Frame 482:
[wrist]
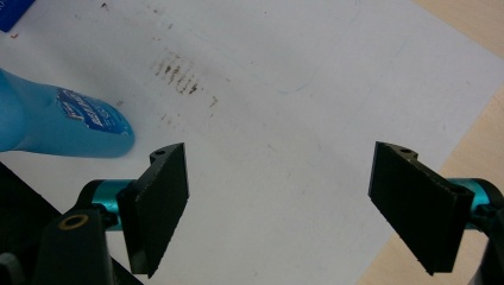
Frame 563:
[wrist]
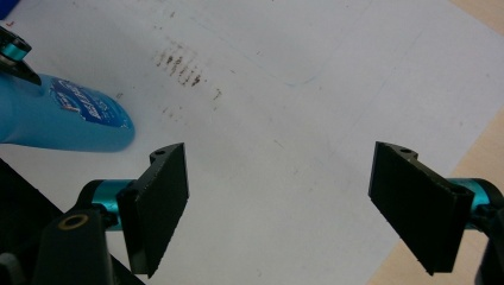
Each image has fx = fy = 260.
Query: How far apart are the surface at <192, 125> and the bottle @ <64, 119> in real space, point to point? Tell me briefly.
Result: That's roughly 137 mm.
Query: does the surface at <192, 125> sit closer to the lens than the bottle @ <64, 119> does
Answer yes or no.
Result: No.
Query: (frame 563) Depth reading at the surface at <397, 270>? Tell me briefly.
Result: 312 mm from the camera.
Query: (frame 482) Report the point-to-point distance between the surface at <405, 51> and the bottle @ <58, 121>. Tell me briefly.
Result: About 399 mm, straight-line.
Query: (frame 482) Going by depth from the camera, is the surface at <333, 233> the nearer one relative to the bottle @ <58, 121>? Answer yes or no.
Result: No.
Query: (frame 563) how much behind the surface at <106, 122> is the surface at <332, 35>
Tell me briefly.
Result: The surface at <332, 35> is farther by 49 mm.
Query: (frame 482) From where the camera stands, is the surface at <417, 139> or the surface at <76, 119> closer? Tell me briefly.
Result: Closer: the surface at <76, 119>
